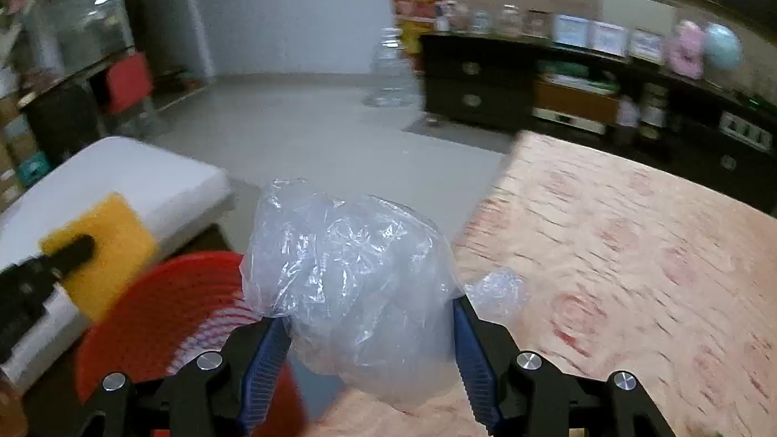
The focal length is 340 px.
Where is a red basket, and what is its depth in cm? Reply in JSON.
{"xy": [165, 307], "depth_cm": 31.1}
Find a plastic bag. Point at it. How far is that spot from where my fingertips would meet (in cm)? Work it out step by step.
Where the fingertips would meet: at (373, 307), depth ≈ 12.9 cm
Plastic bag: at (361, 274), depth ≈ 9.9 cm
Ahead = object depth − fingertip depth = 9.9 − 12.9 = -3.0 cm
Right of the fingertips ≈ -0.4 cm
Down from the fingertips ≈ -1.9 cm
Total distance = √(ahead² + right² + down²) = √((-3.0)² + (-0.4)² + (-1.9)²) = 3.6 cm
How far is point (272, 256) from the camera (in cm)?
10.0
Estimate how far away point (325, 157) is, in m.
1.45
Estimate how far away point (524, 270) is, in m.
0.32
